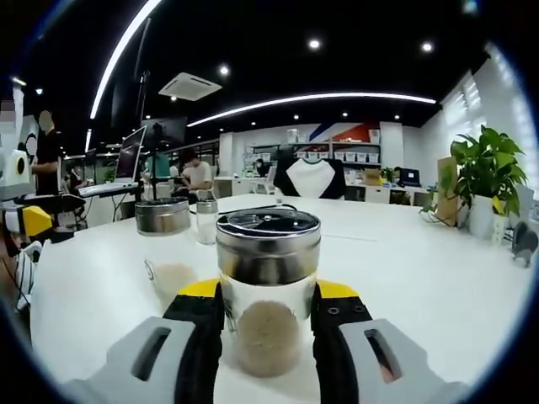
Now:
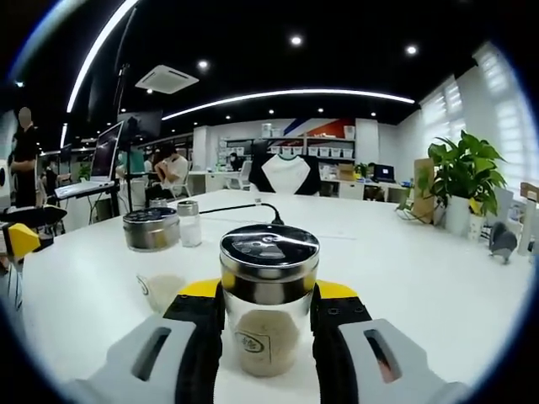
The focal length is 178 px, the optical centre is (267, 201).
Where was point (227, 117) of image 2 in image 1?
[253, 123]
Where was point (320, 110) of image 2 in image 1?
[344, 114]
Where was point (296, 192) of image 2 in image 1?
[320, 196]
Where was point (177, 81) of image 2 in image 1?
[200, 88]
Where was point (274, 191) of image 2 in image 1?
[299, 195]
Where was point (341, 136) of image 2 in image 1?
[366, 141]
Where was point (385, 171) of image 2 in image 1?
[410, 175]
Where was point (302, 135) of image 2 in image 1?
[328, 140]
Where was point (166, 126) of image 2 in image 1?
[191, 133]
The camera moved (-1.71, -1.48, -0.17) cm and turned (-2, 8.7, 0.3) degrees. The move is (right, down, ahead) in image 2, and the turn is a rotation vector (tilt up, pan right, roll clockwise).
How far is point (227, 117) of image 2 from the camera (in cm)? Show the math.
Match in image 1: (253, 123)
Lens distortion: too large to triangulate
Depth ≈ 532.4 cm
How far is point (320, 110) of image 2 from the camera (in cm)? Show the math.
Match in image 1: (344, 114)
Lens distortion: too large to triangulate
Depth ≈ 451.4 cm
